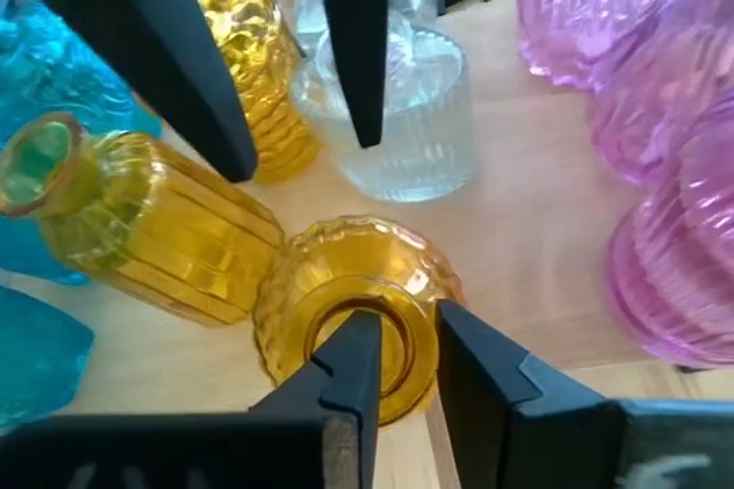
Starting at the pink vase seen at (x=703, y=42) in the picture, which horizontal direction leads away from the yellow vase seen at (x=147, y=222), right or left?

Right.

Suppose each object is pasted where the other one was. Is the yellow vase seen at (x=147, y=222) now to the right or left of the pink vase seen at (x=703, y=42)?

Right.

